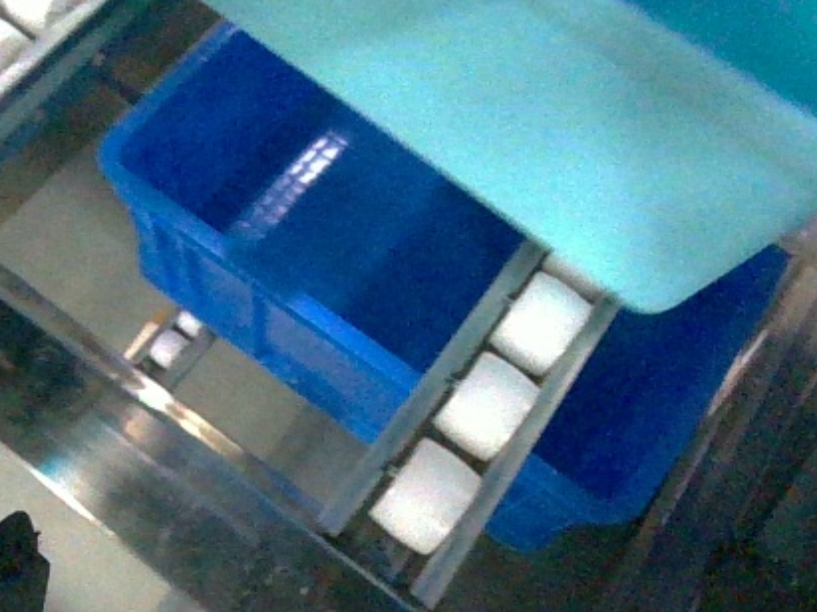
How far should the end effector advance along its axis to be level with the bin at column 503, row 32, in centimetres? 14.5 cm.
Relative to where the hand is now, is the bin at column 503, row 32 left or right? Right.
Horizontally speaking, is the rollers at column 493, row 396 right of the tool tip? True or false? True.
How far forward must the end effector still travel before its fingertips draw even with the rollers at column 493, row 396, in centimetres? 14.0 cm.
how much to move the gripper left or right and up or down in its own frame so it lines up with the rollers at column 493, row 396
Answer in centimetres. Right by 5.1 cm, down by 6.7 cm.
